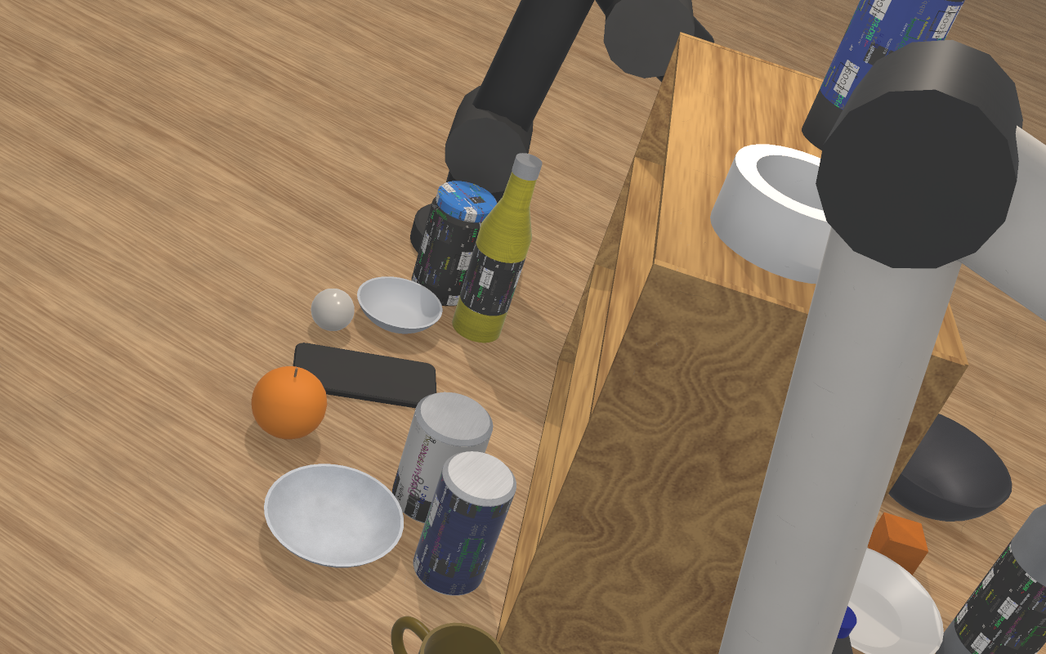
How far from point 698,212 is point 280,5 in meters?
1.391

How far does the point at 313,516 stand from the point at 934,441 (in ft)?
2.535

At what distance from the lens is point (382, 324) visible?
1298mm

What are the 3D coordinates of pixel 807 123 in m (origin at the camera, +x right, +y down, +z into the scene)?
(0.249, -0.177, 1.005)

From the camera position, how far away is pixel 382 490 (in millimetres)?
1085

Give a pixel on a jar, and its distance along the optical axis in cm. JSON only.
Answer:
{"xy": [451, 238], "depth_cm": 134.0}

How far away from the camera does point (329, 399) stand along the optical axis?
1.203 m

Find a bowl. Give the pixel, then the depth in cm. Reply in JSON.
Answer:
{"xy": [333, 515], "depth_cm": 106.7}

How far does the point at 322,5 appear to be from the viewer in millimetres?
2062

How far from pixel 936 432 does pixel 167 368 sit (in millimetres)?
898

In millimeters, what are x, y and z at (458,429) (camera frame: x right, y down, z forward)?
(-59, 93, 1048)

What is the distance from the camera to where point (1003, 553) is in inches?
42.50

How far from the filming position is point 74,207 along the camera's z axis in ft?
4.440

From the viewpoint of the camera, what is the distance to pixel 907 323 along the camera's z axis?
1.642ft

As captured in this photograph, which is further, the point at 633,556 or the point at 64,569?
the point at 64,569

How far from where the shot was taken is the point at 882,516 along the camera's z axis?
1239mm

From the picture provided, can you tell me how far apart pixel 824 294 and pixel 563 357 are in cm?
85.1

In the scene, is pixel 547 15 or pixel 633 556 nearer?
pixel 633 556

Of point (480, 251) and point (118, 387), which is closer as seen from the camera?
point (118, 387)
